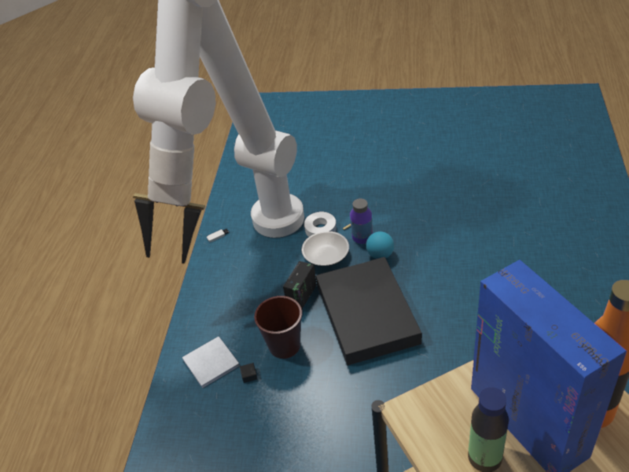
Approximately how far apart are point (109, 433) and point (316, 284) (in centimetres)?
89.1

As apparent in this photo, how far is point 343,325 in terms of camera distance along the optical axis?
1.312m

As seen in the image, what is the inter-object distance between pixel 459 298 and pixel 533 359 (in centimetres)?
59.4

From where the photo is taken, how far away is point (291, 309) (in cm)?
130.8

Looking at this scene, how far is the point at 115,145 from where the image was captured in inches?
115.15

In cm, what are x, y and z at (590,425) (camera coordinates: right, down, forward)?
(31.1, 21.4, 80.5)

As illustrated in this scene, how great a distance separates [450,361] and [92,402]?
118.7 cm

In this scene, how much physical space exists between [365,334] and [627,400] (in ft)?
1.579

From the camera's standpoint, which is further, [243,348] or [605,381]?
[243,348]

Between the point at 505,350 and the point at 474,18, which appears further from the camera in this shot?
the point at 474,18

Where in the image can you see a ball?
[380,245]

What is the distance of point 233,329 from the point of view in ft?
4.513

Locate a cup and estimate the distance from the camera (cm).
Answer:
(278,320), 133.1 cm

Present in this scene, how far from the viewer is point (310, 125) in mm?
1825

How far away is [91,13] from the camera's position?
3806 millimetres

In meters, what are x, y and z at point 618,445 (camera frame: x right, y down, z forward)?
(0.376, 0.259, 0.885)

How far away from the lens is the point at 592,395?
748 millimetres

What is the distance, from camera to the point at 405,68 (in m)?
3.119

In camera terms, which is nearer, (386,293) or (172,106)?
(172,106)
